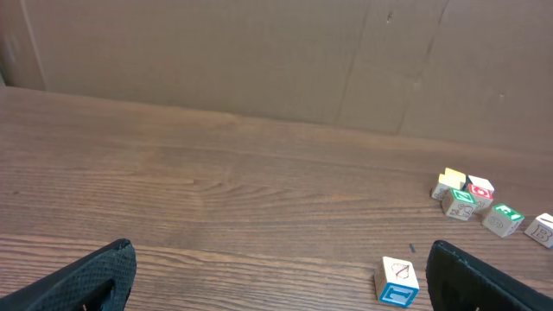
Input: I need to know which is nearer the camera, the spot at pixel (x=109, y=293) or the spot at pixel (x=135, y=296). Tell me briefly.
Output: That would be the spot at pixel (x=109, y=293).
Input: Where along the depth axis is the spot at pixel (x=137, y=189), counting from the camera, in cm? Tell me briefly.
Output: Maybe 36.1 cm.
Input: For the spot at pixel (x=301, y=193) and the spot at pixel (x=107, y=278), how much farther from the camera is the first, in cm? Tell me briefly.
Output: Roughly 32.9 cm farther from the camera.
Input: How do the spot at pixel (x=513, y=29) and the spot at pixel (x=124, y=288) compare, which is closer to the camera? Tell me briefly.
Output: Looks like the spot at pixel (x=124, y=288).
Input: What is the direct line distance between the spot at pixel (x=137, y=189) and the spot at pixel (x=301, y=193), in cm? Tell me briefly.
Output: 22.0 cm or so.
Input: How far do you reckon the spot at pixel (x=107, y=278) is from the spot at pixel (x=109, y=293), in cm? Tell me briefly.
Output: Roughly 0.6 cm in a straight line.
